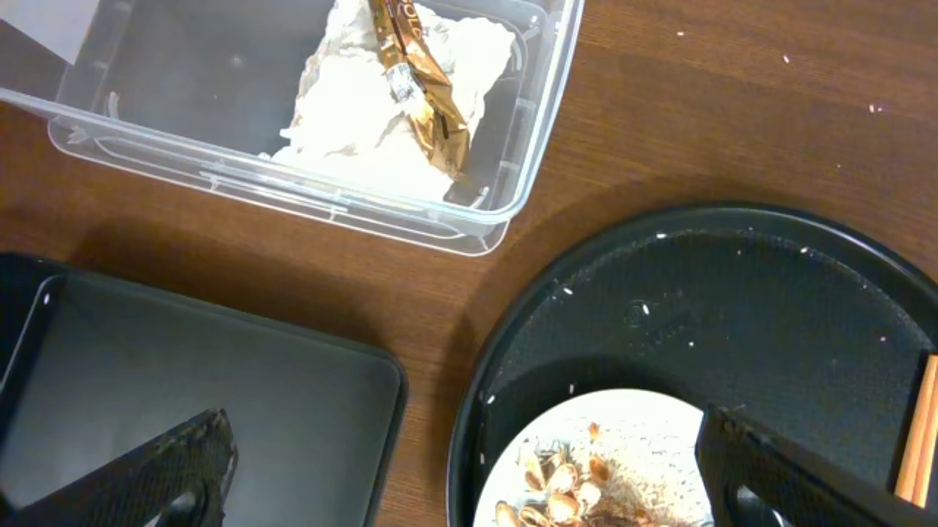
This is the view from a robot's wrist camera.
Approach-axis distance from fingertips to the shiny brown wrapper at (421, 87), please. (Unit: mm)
That'd be 242 mm.
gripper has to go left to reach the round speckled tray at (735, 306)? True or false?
False
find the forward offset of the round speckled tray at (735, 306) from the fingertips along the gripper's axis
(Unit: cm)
About 20.4 cm, forward only.
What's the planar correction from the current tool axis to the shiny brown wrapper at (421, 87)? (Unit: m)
It's 0.030 m left and 0.041 m up in the gripper's frame.
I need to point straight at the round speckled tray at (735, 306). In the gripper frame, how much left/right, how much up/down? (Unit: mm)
Shift 179 mm right and 94 mm down.
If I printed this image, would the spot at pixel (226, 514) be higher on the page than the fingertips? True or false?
False.
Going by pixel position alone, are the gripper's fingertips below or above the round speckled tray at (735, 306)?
In the picture, the gripper's fingertips are below the round speckled tray at (735, 306).
